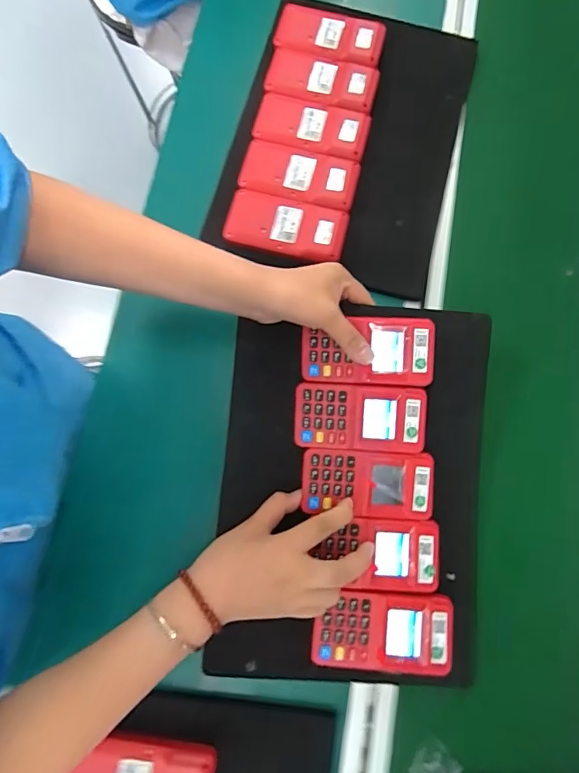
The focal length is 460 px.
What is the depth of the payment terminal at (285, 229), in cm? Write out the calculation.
Edge pixels: (226, 215), (343, 240)
Physical size ~ 12.9 cm
Size in pixels = sqrt((343 - 226)**2 + (240 - 215)**2) = 120 px
Depth = focal length * physical size / size in pixels = 460 * 12.9 / 120 = 49.5 cm
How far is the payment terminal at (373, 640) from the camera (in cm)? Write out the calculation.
Edge pixels: (311, 633), (452, 638)
Physical size ~ 12.8 cm
Size in pixels = sqrt((452 - 311)**2 + (638 - 633)**2) = 141 px
Depth = focal length * physical size / size in pixels = 460 * 12.8 / 141 = 41.8 cm
